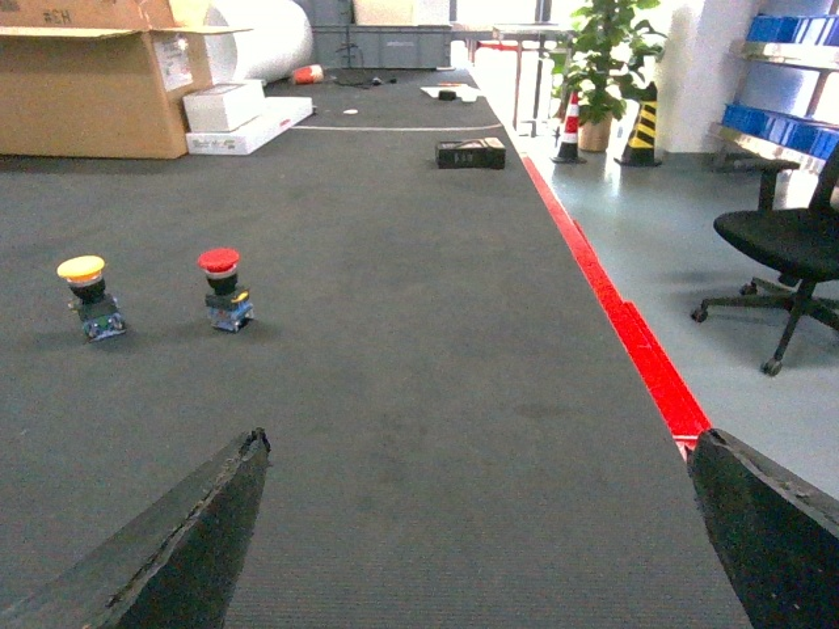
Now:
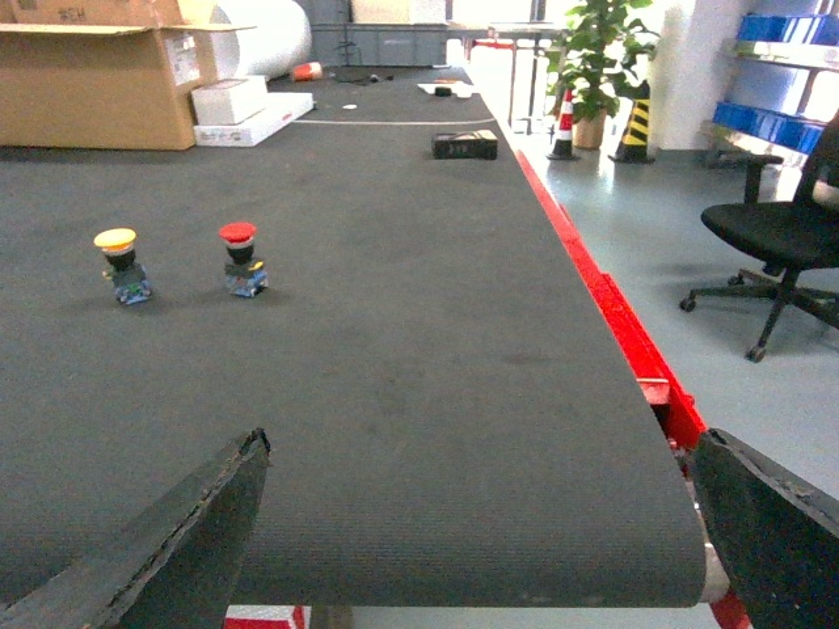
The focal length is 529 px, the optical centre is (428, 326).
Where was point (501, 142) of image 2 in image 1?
[509, 150]
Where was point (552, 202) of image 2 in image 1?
[565, 216]
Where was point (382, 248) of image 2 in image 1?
[381, 271]
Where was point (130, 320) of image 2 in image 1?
[97, 359]
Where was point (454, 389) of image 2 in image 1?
[462, 450]
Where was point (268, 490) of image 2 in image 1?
[241, 587]
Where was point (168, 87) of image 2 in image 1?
[157, 92]
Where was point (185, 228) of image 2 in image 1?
[169, 248]
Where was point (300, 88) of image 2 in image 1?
[299, 92]
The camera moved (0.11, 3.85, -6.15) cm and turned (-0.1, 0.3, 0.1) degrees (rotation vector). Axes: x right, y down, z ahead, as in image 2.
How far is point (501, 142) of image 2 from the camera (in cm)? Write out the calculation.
Match in image 1: (509, 150)
Lens distortion: small
Without the rotation = (509, 150) rotated by (0.1, -0.3, -0.1) degrees = (506, 149)
Parallax in y = 149 - 142 = 7 px, too small to triangulate
Estimated depth ≈ 129.3 cm
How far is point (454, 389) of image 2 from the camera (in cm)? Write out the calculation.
Match in image 1: (462, 450)
Lens distortion: small
Without the rotation = (462, 450) rotated by (0.1, -0.3, -0.1) degrees = (459, 449)
Parallax in y = 449 - 389 = 60 px
Pixels from centre = 449 - 326 = 123 px
Depth = (focal length * move down - pixels from centre * move ahead) / parallax = (529 * 3.85 - 123 * (-6.15)) / 60 = (2036.65 - (-756.45)) / 60 = 2793.1 / 60 = 46.6 cm
